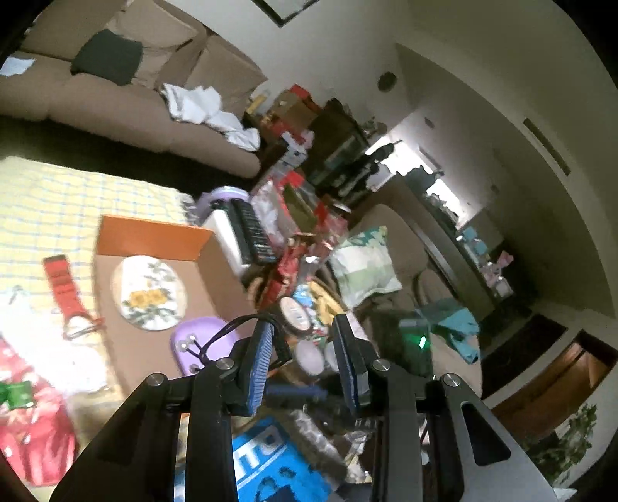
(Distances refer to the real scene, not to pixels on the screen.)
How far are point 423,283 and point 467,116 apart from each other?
2563 mm

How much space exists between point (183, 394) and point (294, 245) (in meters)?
0.434

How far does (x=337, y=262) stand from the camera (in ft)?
4.077

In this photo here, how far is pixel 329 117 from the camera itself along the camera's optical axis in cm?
220.8

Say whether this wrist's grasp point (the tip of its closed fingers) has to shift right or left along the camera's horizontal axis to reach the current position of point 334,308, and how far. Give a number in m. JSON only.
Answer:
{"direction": "right", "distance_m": 0.092}

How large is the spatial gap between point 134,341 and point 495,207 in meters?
4.872

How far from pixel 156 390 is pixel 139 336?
12.68 inches

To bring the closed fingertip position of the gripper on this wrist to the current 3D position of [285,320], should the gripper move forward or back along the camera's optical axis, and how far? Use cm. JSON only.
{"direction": "forward", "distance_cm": 30.2}

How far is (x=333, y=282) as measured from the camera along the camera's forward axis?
122.0cm

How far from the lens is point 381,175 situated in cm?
343.4

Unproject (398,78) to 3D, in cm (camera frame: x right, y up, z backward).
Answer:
(123.4, 232.6, -228.8)

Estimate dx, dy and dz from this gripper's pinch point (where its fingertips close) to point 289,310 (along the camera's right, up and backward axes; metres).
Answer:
(-0.029, -0.072, -0.335)

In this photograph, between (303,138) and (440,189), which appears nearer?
(303,138)

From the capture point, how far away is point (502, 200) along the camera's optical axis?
2.926m

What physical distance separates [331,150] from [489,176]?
2748 mm

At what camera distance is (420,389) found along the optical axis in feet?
0.220

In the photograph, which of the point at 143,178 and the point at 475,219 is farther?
the point at 475,219

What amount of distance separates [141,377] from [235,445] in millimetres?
164

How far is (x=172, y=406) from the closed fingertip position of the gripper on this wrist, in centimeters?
8.5

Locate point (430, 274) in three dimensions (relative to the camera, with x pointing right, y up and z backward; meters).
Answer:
(0.919, -0.130, -1.558)

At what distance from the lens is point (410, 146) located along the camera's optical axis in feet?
11.869

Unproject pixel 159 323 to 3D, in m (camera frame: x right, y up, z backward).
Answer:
(-0.239, -0.112, -0.332)

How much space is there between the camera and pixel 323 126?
7.394 feet

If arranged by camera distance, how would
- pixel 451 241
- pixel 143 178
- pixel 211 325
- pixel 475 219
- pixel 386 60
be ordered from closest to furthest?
pixel 211 325 → pixel 143 178 → pixel 451 241 → pixel 386 60 → pixel 475 219

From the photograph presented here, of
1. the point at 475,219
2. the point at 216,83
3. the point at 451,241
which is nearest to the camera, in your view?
the point at 216,83

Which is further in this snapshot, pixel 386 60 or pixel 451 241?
pixel 386 60

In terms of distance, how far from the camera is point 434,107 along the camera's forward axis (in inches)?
101.04
